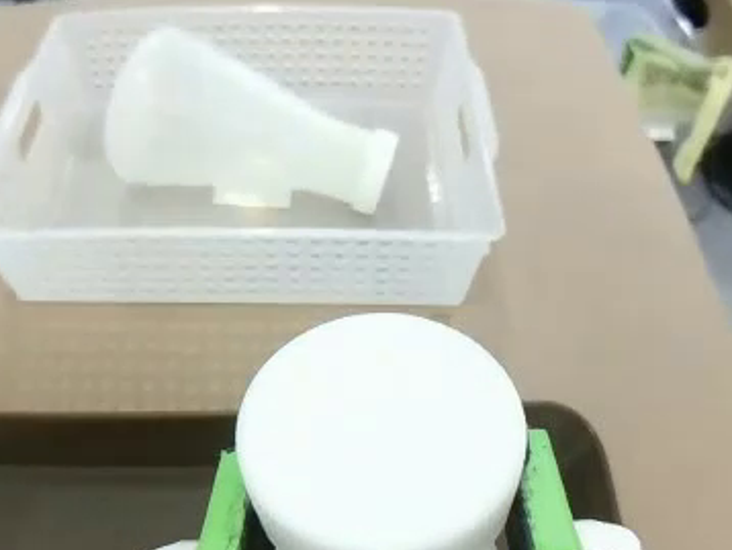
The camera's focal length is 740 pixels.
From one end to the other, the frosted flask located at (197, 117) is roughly 16.9cm.
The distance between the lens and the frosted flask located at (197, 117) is 40.9cm.
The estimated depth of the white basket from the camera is 45.4cm.
